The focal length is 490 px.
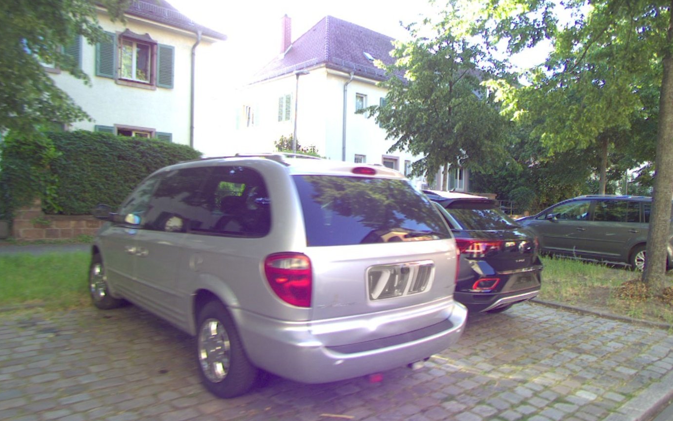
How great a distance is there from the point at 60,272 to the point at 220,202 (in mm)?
4288

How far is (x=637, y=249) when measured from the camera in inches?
430

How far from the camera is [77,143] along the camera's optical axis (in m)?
10.6

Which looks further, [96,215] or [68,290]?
[68,290]

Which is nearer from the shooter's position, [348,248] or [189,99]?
[348,248]

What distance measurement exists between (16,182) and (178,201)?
7586 millimetres

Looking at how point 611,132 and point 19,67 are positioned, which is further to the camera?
point 611,132

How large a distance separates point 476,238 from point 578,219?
7840mm

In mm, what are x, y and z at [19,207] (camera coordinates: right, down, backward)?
(-6564, -56, -9793)

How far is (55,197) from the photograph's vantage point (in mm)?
10285

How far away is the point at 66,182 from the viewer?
10295 millimetres

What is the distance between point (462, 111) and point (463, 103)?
0.45m

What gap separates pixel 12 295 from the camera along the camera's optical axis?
5.69 meters

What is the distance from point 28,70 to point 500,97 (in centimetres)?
743

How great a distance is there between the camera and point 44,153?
10072 millimetres

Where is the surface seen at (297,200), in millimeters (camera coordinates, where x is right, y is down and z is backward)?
(-252, -61, -3115)

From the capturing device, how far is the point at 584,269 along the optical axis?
9.91 meters

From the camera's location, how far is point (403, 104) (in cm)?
1290

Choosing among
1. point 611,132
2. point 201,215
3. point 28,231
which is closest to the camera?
point 201,215

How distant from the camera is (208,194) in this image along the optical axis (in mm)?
3781

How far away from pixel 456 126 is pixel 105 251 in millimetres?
8672

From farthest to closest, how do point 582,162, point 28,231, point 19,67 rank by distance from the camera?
point 582,162 > point 28,231 > point 19,67

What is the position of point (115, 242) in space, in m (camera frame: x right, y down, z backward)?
(-2.37, 0.33, -5.12)
